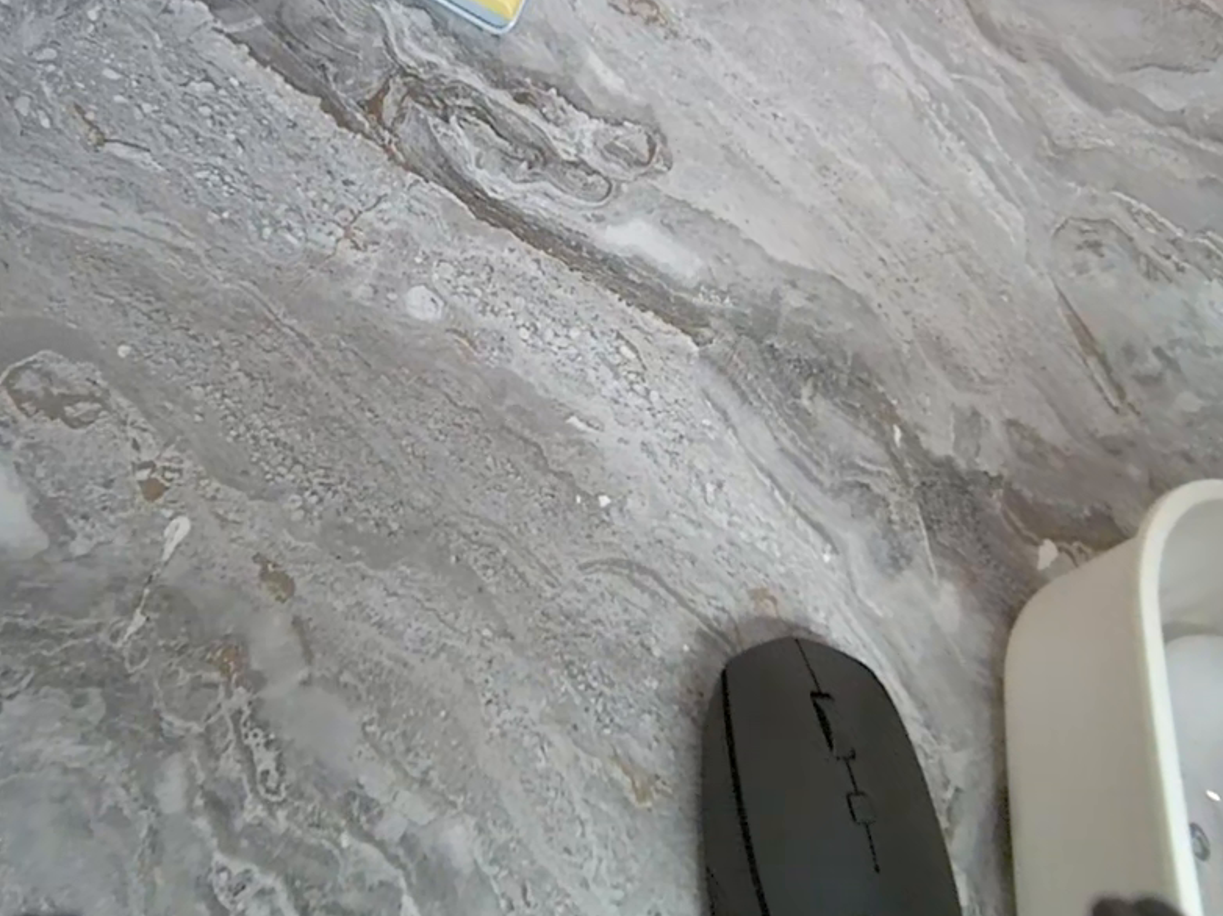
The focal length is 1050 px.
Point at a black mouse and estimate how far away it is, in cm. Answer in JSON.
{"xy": [834, 902], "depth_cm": 22.8}
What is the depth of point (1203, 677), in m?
0.334
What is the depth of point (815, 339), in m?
0.337
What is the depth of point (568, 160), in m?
0.329
